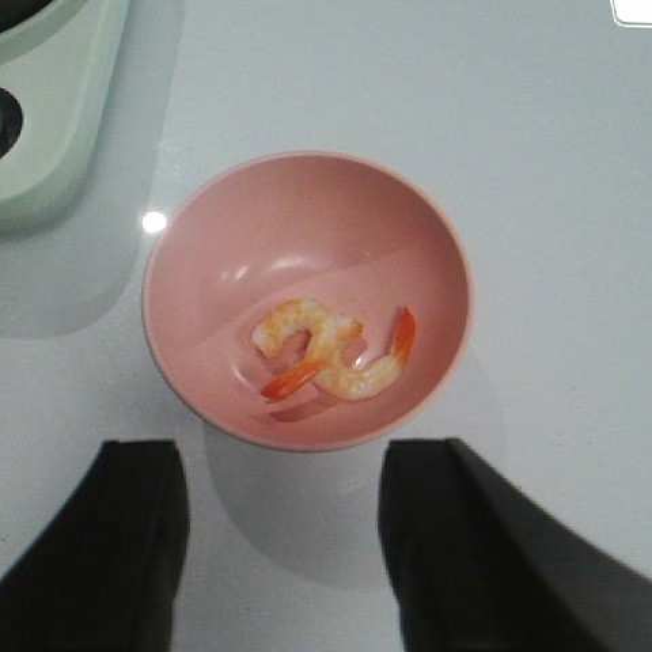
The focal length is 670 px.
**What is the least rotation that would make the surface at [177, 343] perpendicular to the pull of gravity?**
roughly 69 degrees

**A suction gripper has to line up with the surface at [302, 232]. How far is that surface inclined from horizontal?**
roughly 55 degrees

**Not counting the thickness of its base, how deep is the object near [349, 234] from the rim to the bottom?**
roughly 48mm

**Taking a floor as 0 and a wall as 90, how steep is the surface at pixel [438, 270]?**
roughly 66 degrees

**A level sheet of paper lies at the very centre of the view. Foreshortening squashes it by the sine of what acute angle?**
roughly 67 degrees

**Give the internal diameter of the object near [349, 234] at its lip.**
roughly 126mm

